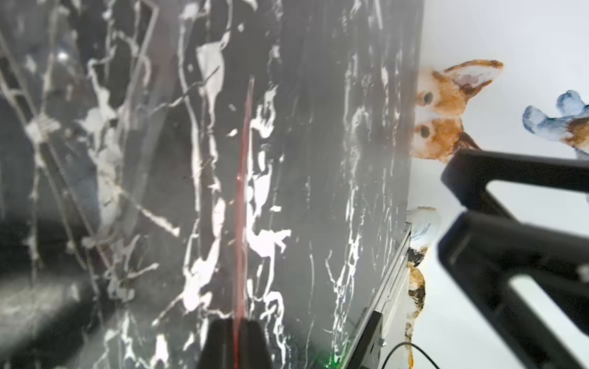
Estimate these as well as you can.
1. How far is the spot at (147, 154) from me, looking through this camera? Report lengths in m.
0.095 m
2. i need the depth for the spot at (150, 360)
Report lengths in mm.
111 mm
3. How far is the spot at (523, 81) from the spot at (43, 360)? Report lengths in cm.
56.5 cm
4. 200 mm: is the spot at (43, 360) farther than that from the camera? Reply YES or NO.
NO
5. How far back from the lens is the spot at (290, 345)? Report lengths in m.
0.218 m
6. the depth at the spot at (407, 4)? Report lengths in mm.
367 mm
